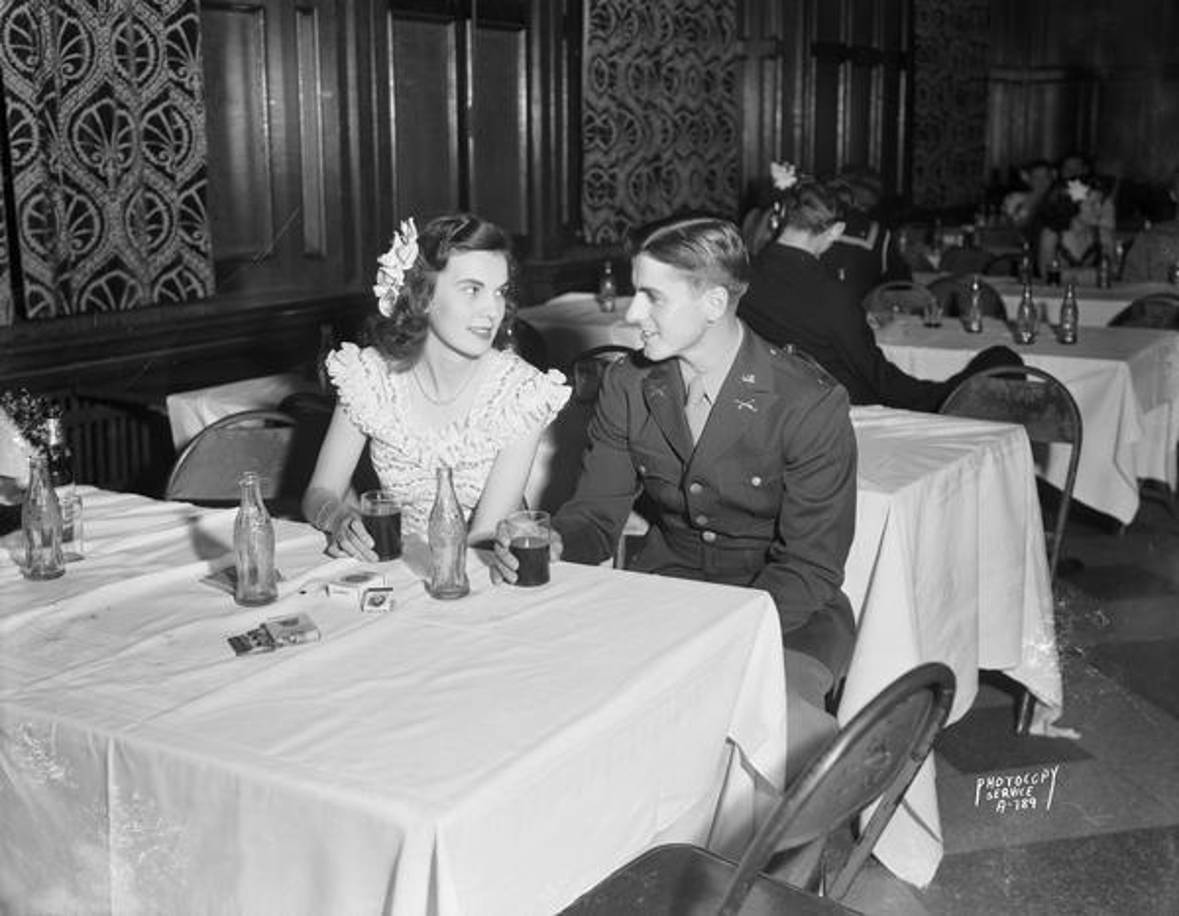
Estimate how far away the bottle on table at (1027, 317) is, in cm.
503.5
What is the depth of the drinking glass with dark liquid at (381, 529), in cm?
238.3
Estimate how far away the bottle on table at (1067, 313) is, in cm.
500.8
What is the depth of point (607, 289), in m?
6.07
